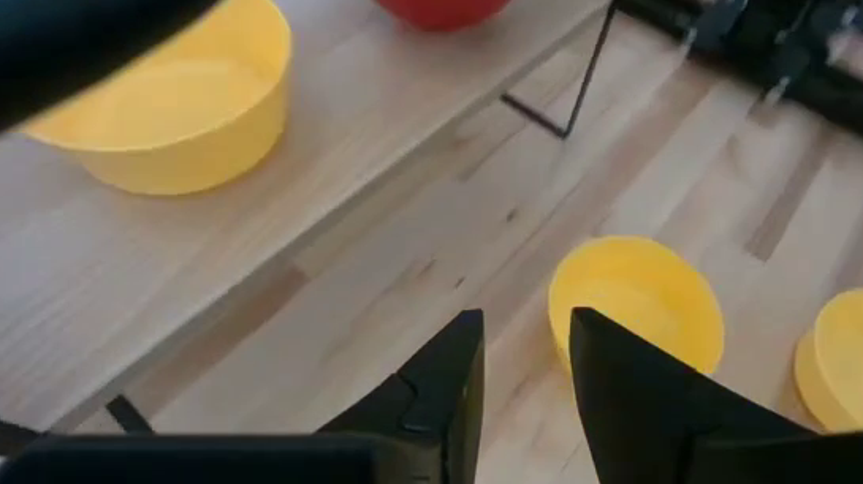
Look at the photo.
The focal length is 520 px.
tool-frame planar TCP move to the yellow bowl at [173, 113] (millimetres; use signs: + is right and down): -171, -30
